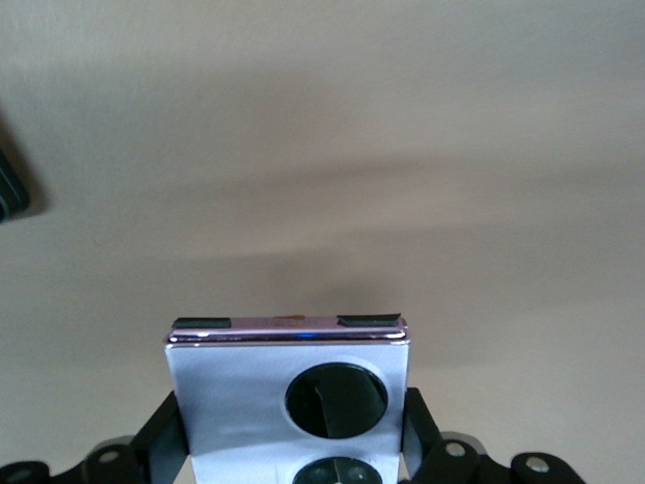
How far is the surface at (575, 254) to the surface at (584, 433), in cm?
Looks like 13.9 centimetres.

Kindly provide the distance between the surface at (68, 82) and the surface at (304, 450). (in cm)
~16.7 centimetres

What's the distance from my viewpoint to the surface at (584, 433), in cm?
That's 25.6 centimetres.

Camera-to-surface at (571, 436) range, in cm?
25.7 centimetres from the camera.

